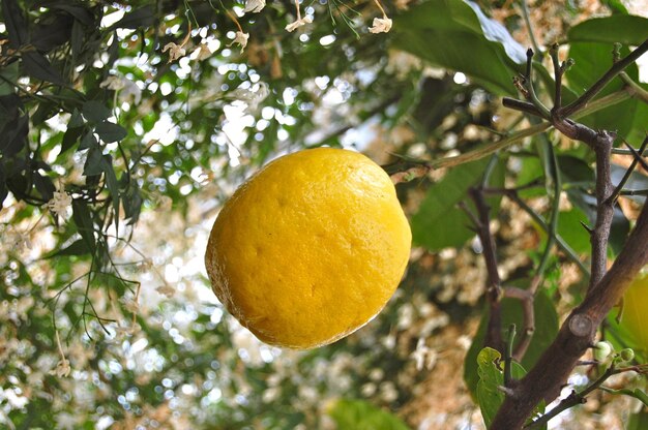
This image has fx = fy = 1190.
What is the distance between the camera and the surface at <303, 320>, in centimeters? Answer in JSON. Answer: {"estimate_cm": 49}
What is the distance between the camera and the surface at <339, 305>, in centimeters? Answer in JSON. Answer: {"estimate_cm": 49}
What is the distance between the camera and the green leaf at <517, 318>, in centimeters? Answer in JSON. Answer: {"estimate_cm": 64}
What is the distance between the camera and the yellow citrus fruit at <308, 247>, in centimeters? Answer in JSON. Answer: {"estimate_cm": 49}
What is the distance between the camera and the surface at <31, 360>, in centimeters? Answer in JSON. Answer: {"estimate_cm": 69}
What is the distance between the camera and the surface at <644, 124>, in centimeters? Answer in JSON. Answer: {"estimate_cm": 63}
